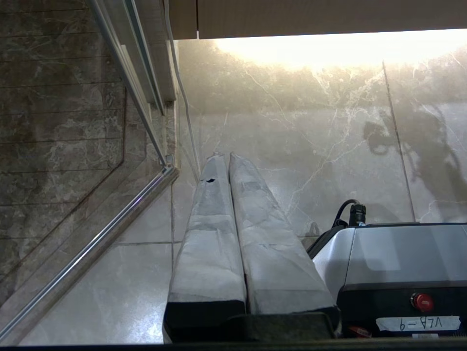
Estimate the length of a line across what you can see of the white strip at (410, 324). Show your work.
Physical size: about 11.8 cm
Endpoints: (377, 325), (460, 323)
Apparent size = sqrt((460 - 377)^2 + (325 - 323)^2) = 83 px
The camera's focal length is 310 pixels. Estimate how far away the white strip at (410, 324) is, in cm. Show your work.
Depth = focal length * physical size / apparent size = 310 * 11.8 / 83 = 44.1 cm
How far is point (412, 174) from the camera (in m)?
0.75
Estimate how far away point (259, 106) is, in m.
0.80
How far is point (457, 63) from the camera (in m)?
0.82
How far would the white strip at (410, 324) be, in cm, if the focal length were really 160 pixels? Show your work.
Depth = focal length * physical size / apparent size = 160 * 11.8 / 83 = 22.7 cm
